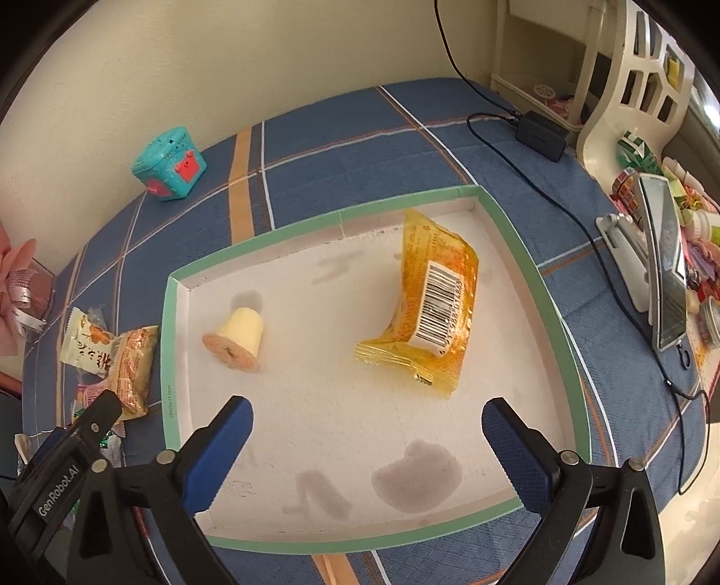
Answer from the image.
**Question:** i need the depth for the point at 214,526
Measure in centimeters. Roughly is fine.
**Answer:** 15 centimeters

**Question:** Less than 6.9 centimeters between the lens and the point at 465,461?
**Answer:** no

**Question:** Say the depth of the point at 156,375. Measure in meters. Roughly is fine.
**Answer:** 0.21 meters

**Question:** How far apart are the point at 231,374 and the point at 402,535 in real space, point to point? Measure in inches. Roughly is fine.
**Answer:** 7 inches

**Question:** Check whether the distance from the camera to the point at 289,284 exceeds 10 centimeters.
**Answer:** yes

